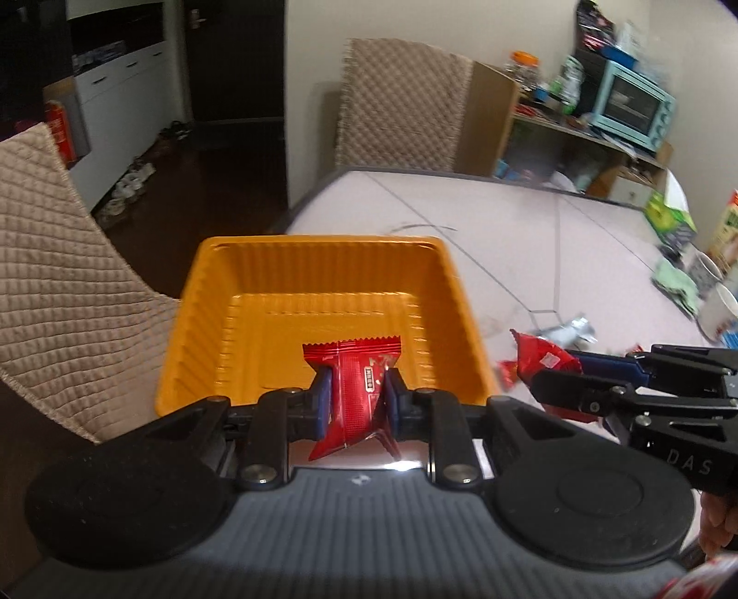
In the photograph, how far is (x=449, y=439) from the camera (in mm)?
77

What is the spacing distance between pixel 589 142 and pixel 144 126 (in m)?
2.793

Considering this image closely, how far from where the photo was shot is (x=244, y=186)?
193.6 centimetres

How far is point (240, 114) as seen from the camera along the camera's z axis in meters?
2.616

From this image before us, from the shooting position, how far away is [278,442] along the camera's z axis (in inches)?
2.85

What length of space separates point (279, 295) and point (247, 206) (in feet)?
5.158

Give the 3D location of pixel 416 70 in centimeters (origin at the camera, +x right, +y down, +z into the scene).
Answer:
(19.0, -74.4, 97.7)

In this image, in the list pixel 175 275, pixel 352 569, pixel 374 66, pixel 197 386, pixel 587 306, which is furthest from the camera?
pixel 175 275

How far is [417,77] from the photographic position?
3.260ft

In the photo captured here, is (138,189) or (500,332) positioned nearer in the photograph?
(500,332)

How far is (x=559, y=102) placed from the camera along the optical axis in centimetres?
95.0

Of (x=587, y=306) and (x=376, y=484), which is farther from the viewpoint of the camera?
(x=587, y=306)

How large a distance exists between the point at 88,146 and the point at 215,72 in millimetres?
1405

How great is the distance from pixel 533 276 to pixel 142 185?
2.297 meters

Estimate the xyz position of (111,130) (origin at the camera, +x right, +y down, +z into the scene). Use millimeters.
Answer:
(-1582, -1026, 1587)

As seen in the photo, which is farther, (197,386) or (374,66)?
(374,66)

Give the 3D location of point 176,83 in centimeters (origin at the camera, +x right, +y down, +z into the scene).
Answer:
(-157.3, -177.9, 224.2)

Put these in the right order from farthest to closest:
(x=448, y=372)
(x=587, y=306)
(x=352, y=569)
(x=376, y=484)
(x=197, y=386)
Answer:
(x=587, y=306)
(x=448, y=372)
(x=197, y=386)
(x=376, y=484)
(x=352, y=569)

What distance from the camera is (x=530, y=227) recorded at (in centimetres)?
55.2

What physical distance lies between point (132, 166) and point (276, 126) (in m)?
1.221

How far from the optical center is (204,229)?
5.381 feet

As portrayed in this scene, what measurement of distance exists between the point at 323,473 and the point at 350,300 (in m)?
0.339

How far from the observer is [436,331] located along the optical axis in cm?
35.3
